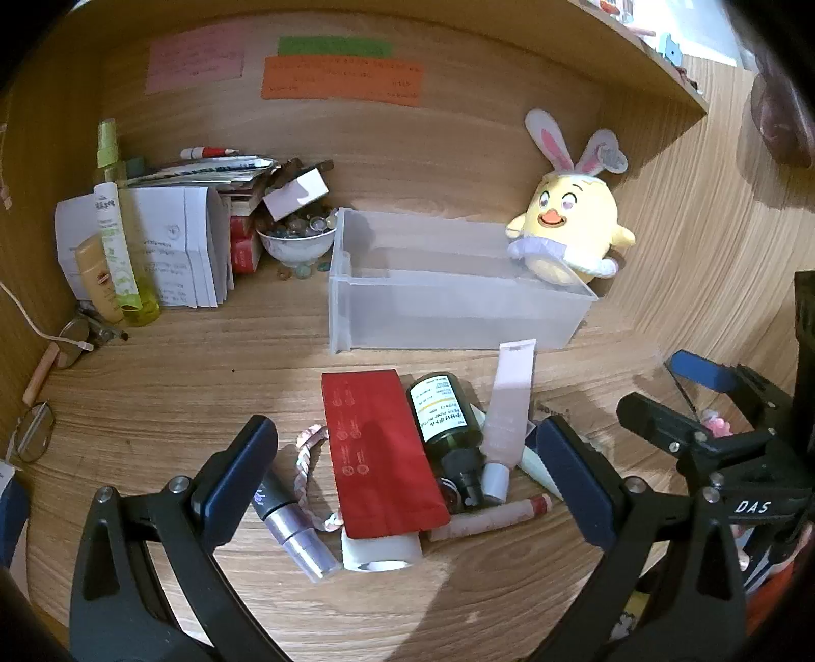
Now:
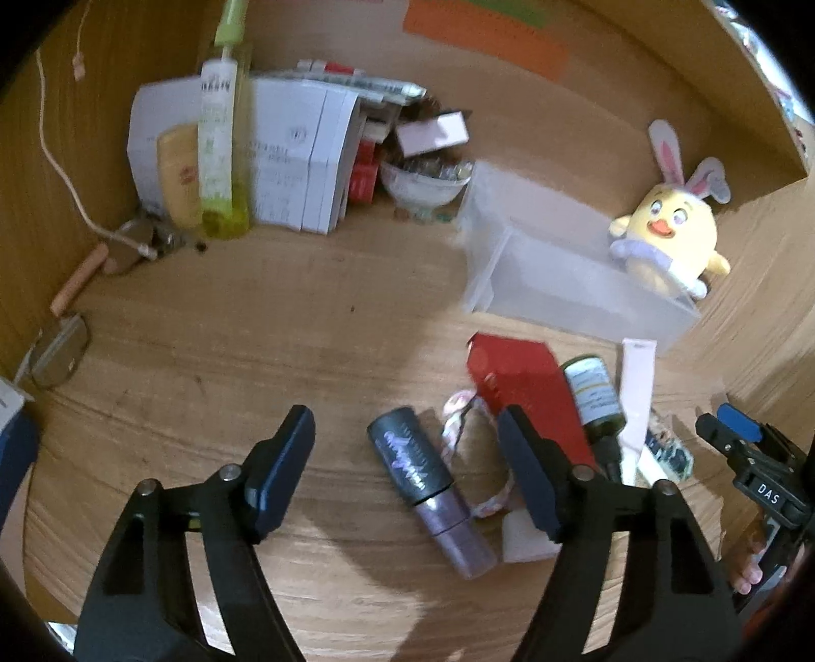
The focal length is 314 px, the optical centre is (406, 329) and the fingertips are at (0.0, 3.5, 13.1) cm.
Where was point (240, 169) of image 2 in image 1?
[140, 266]
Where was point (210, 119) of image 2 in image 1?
[107, 232]
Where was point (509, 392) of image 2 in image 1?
[342, 423]
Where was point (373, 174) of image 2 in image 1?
[249, 245]
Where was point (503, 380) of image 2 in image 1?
[337, 412]
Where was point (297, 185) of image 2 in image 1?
[185, 272]
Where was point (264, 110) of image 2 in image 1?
[146, 214]
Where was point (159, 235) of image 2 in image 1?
[93, 330]
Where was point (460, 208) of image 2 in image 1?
[331, 256]
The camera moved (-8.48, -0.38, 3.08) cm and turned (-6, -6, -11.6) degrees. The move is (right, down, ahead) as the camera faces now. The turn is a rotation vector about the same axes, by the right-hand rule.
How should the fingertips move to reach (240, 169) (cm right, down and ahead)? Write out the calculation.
In image 1: (140, 266)
Lens distortion: too large to triangulate
Estimated depth ~ 21.3 cm
Right of the camera ~ -14.1 cm
Down from the camera ~ -13.6 cm
Offset = (right, down, depth) - fingertips = (-14.1, -13.6, 21.3) - (0.0, 3.5, 13.1) = (-14.1, -17.1, 8.2) cm
Would the fingertips close on that exact spot? no
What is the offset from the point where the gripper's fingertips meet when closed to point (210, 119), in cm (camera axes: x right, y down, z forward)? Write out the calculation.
In image 1: (107, 232)
Lens distortion: too large to triangulate
Estimated depth ~ 16.2 cm
Right of the camera ~ -14.9 cm
Down from the camera ~ -15.9 cm
Offset = (right, down, depth) - fingertips = (-14.9, -15.9, 16.2) - (0.0, 3.5, 13.1) = (-14.9, -19.4, 3.1) cm
Would the fingertips close on that exact spot? no
